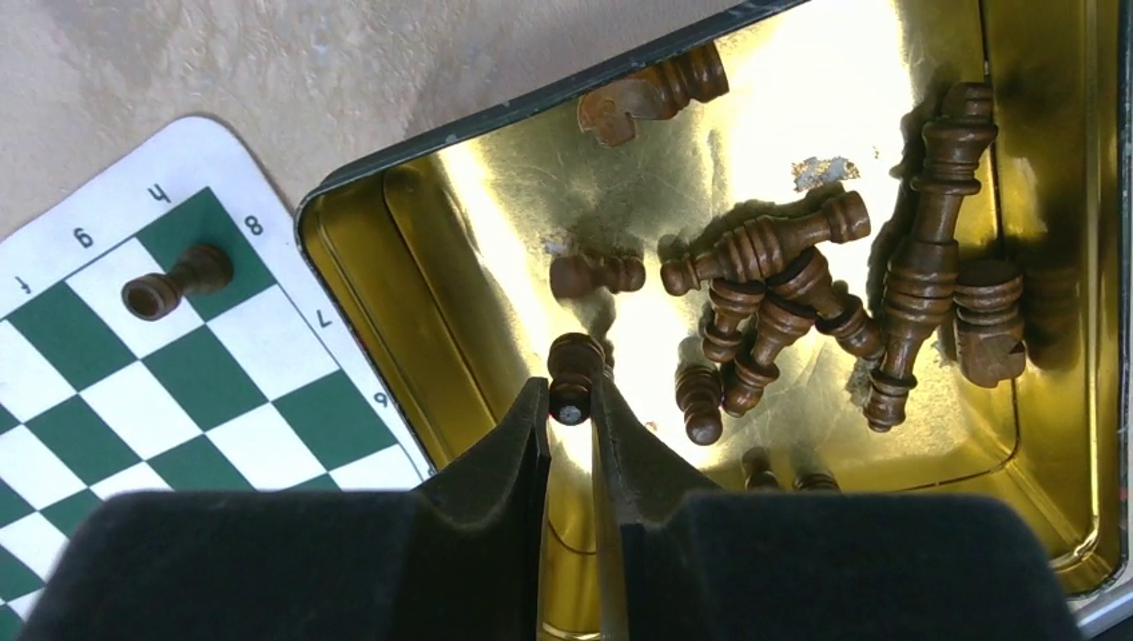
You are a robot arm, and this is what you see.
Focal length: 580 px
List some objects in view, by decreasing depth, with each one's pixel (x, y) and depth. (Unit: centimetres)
green white chessboard: [259, 382], 21.9 cm
gold metal tin: [456, 267], 18.7 cm

